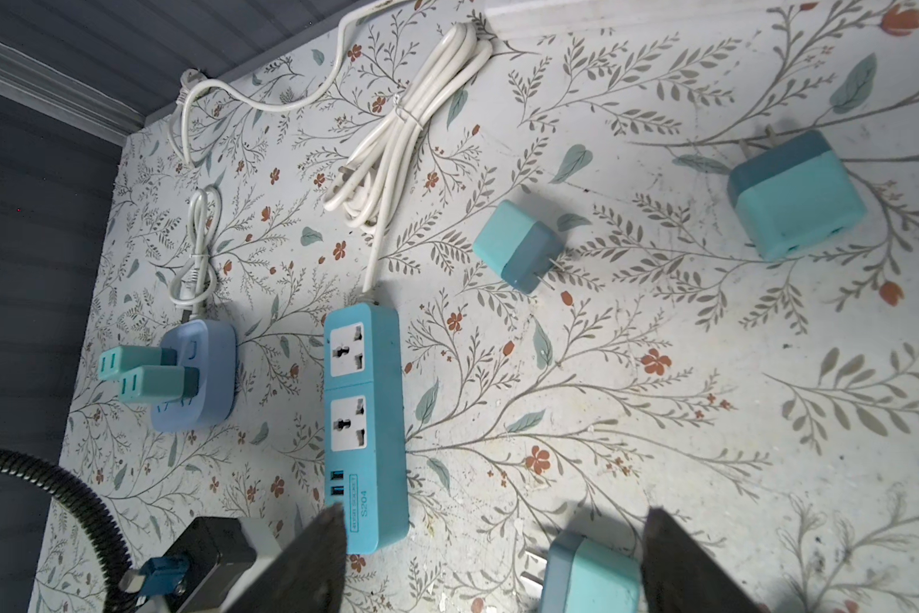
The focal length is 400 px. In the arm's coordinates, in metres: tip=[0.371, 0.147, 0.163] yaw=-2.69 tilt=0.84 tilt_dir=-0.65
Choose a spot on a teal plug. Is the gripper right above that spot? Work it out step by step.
Teal plug: at (794, 196)
Where the gripper would land: (609, 460)
Error right in the picture ≈ 0.101 m
Error up in the picture ≈ 0.116 m
Picture right, in the arm's axes = (cos(yaw), sin(yaw)) = (cos(-2.69), sin(-2.69)) = (-0.900, -0.436)
Picture up, in the arm's axes = (-sin(yaw), cos(yaw)) = (0.436, -0.900)
Move = error right × picture right + error up × picture up = 0.101 × (-0.900, -0.436) + 0.116 × (0.436, -0.900) = (-0.040, -0.148) m
New position = tip + move = (0.371, 0.147) + (-0.040, -0.148) = (0.331, -0.001) m
Distance to move = √((-0.040)² + (-0.148)²) = 0.153 m
Lined up (within 0.02 m)? 0.153 ≥ 0.02, so no
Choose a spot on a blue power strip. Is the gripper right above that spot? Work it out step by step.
Blue power strip: at (364, 443)
Where the gripper would land: (609, 460)
Error right in the picture ≈ -0.162 m
Error up in the picture ≈ 0.007 m
Picture right, in the arm's axes = (cos(yaw), sin(yaw)) = (cos(-2.69), sin(-2.69)) = (-0.900, -0.436)
Picture up, in the arm's axes = (-sin(yaw), cos(yaw)) = (0.436, -0.900)
Move = error right × picture right + error up × picture up = -0.162 × (-0.900, -0.436) + 0.007 × (0.436, -0.900) = (0.149, 0.064) m
New position = tip + move = (0.371, 0.147) + (0.149, 0.064) = (0.520, 0.211) m
Distance to move = √(0.149² + 0.064²) = 0.162 m
Lined up (within 0.02 m)? 0.162 ≥ 0.02, so no
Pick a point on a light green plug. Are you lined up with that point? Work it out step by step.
Light green plug: at (121, 358)
Where the gripper would land: (609, 460)
Error right in the picture ≈ -0.411 m
Error up in the picture ≈ 0.073 m
Picture right, in the arm's axes = (cos(yaw), sin(yaw)) = (cos(-2.69), sin(-2.69)) = (-0.900, -0.436)
Picture up, in the arm's axes = (-sin(yaw), cos(yaw)) = (0.436, -0.900)
Move = error right × picture right + error up × picture up = -0.411 × (-0.900, -0.436) + 0.073 × (0.436, -0.900) = (0.402, 0.113) m
New position = tip + move = (0.371, 0.147) + (0.402, 0.113) = (0.773, 0.260) m
Distance to move = √(0.402² + 0.113²) = 0.418 m
Lined up (within 0.02 m)? 0.418 ≥ 0.02, so no
